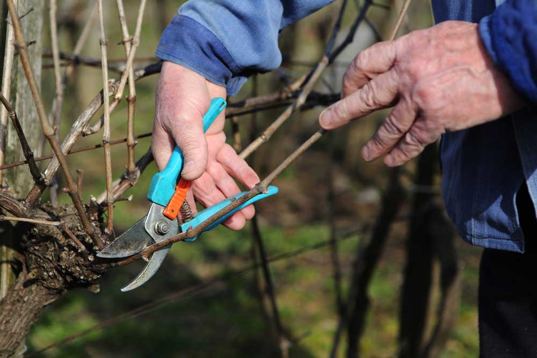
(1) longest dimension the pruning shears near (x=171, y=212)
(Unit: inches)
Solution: 8.0 in.
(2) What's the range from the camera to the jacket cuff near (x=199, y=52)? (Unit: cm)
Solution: 76.2 cm.
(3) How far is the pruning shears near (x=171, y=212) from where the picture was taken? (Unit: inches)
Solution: 30.2 in.
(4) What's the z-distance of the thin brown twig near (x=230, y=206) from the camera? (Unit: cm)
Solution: 72.6 cm.
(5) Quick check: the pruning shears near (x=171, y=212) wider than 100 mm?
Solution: Nope.
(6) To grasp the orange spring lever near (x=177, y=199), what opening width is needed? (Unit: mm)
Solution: 12 mm.
